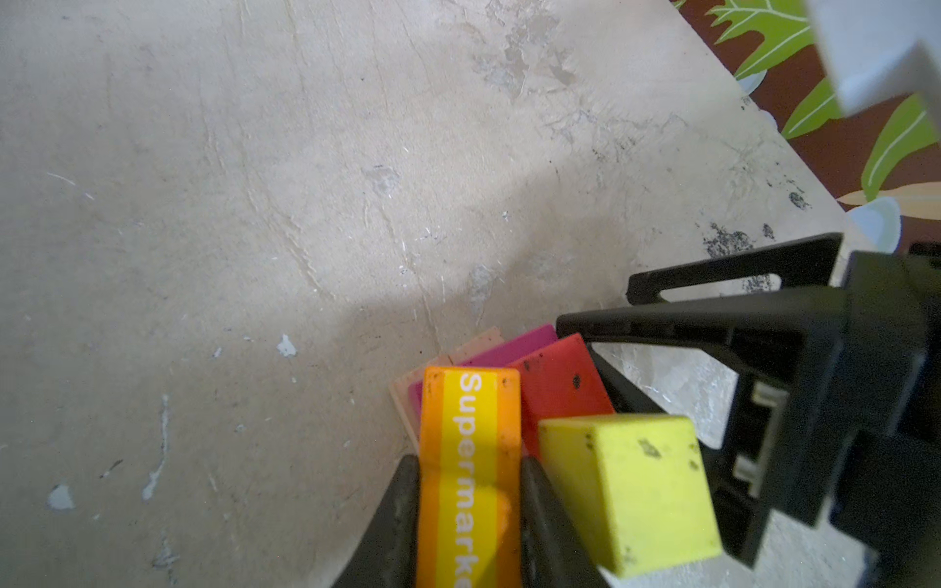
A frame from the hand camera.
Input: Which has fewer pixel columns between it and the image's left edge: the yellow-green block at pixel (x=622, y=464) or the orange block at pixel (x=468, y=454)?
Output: The orange block
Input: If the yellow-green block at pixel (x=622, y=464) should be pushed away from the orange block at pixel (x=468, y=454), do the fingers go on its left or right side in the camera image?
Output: Left
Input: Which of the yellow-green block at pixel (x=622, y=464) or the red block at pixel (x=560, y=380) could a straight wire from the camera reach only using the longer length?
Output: The red block
